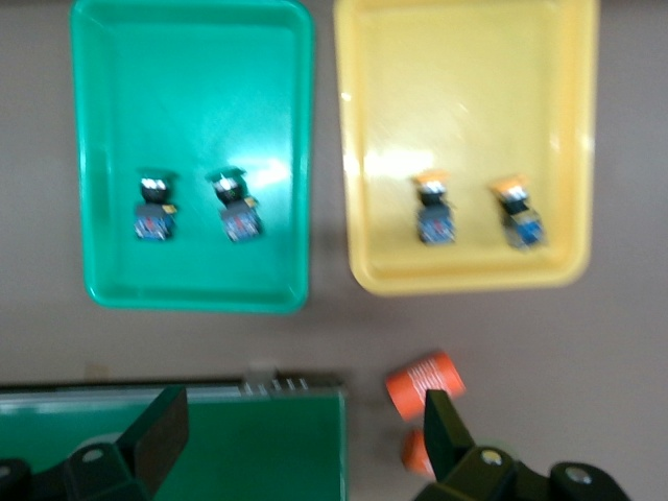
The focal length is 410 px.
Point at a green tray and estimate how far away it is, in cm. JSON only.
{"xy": [105, 283], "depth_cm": 46.7}
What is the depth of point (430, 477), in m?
0.513
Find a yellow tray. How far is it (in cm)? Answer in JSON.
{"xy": [470, 273], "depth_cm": 46.3}
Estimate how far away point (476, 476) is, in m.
0.097
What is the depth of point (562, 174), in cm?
45.3
